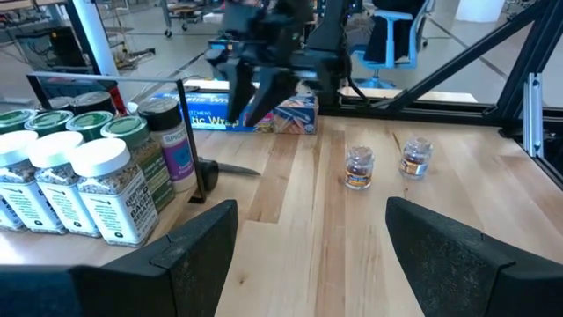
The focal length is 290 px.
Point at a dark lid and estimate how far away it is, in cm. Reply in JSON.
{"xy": [159, 110], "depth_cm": 30.3}
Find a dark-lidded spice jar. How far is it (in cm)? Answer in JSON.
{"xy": [127, 128], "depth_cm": 28.3}
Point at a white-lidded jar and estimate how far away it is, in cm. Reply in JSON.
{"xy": [22, 194], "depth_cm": 28.2}
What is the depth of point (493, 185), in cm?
43.1
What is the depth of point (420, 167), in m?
0.43
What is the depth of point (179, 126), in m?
0.32
